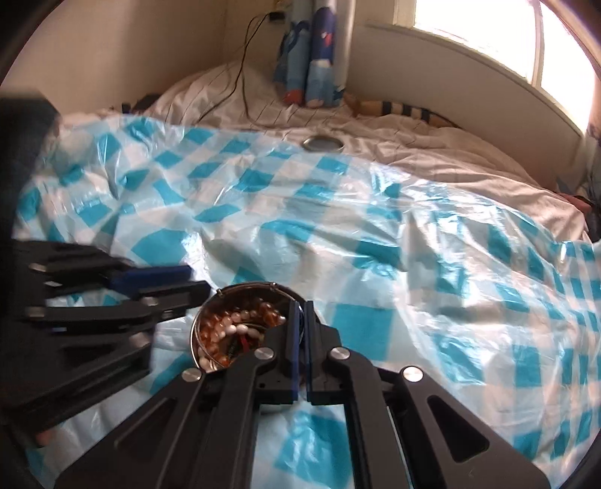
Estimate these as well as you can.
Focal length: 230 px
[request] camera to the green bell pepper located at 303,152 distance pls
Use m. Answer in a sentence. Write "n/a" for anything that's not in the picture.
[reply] n/a
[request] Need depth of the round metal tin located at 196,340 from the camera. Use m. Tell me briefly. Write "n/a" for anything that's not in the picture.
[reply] Roughly 0.141 m.
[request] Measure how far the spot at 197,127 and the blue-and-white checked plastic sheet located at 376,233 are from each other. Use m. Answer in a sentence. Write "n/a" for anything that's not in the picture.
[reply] I'd say 0.510 m.
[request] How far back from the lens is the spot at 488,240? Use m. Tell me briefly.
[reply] Estimated at 0.285 m.
